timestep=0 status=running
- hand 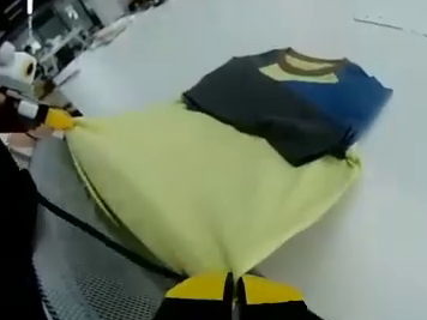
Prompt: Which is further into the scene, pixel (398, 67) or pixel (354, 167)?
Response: pixel (398, 67)

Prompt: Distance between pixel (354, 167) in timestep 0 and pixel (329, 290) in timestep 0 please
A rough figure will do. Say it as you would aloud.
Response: thirteen centimetres

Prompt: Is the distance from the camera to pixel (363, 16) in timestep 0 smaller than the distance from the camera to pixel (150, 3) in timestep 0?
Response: yes

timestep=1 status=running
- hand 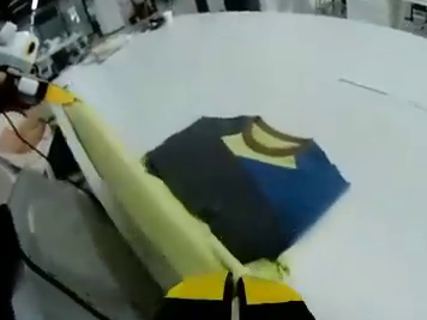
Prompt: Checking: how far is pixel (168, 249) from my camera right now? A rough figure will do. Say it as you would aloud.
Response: seventeen centimetres

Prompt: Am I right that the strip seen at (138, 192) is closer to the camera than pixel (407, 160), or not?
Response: yes

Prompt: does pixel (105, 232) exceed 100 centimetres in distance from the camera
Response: no

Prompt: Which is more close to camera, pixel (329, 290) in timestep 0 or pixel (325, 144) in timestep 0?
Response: pixel (329, 290) in timestep 0

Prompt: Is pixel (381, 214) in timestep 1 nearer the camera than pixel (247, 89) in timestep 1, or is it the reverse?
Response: pixel (381, 214) in timestep 1

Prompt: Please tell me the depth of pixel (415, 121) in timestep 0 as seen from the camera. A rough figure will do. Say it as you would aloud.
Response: twenty-six centimetres

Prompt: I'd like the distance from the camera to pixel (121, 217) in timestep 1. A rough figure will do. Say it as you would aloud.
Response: forty centimetres

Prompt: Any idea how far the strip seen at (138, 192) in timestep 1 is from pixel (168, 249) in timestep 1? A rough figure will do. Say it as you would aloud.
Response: six centimetres

